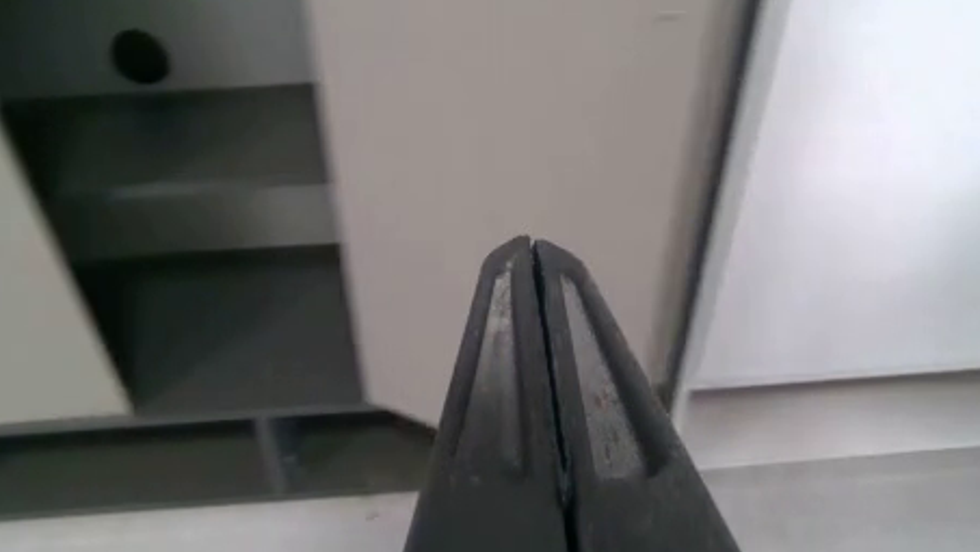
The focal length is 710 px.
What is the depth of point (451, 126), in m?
0.395
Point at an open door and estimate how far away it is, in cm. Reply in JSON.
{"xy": [500, 111], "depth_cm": 39.9}
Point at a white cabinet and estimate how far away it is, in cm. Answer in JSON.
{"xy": [955, 111], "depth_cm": 39.9}
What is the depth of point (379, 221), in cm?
41.1
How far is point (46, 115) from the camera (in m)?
0.525
